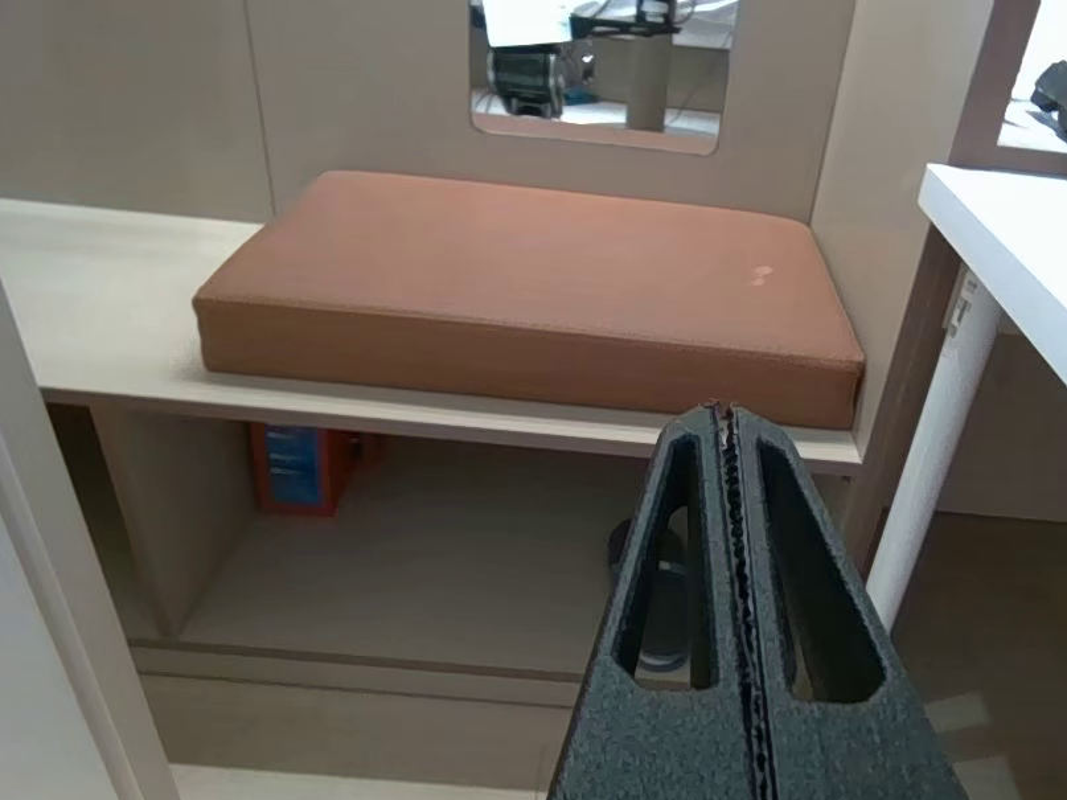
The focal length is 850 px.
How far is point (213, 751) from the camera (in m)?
0.98
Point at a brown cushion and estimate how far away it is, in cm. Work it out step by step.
Pixel: (450, 286)
Endpoints: (224, 265), (848, 323)
Apparent span = sqrt((848 - 224)^2 + (323 - 265)^2) = 627 px
True span: about 66.0 cm
Depth = focal length * true span / apparent span = 850 * 66.0 / 627 = 89.5 cm
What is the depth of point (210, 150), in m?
1.16
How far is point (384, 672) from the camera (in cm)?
106.7
